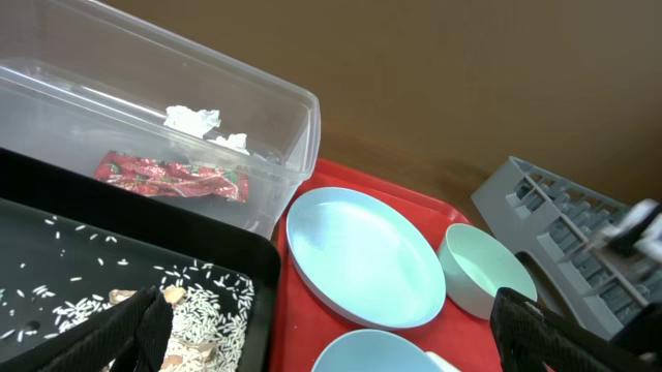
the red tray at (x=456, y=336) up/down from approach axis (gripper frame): down: 21.1 cm
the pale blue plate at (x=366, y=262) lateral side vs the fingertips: right
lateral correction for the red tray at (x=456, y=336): right
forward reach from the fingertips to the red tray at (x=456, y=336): 16.5 cm
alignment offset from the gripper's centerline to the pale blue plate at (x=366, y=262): right: 3.8 cm / down: 16.1 cm
